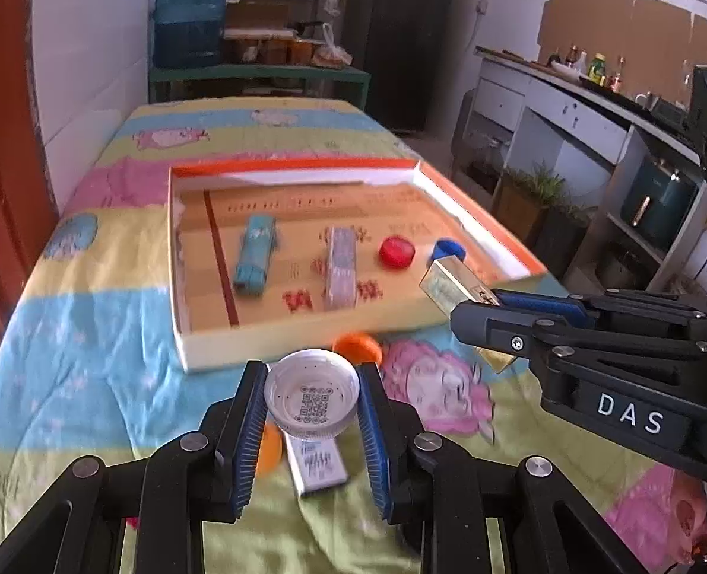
### How much distance lies between the counter at x=95, y=345 and the surface at x=413, y=98, point to point?
About 101.1 inches

### closest to cam between the counter at x=95, y=345 and the surface at x=25, y=465?
The surface at x=25, y=465

### Camera distance of the surface at x=288, y=44?
About 43.8 inches

### Assess if the surface at x=547, y=3 is at a larger distance from the camera than the surface at x=413, y=98. Answer yes or no.
No

